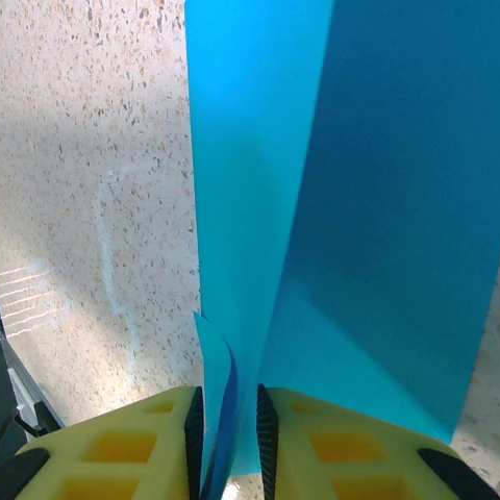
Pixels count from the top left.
Q1. What vertical offset, in the gripper frame, lies between the paper at 349,208 and the gripper's approach axis? Answer in a sentence.
A1. Jog 41mm up.

Q2. How far is it, along the gripper's heading, from the fingertips to the faint white scuff at 108,260? Tell me briefly.
A2. 128mm along the approach axis.

Q3. How far forward of the tool tip is the paper at 349,208, along the tool axis? Tell me briefly.
A3. About 17mm, forward only.

Q4. Relative to my gripper, is the paper at 349,208 on the left or the right? Tell me briefly.
A4. Going by the photo, right.

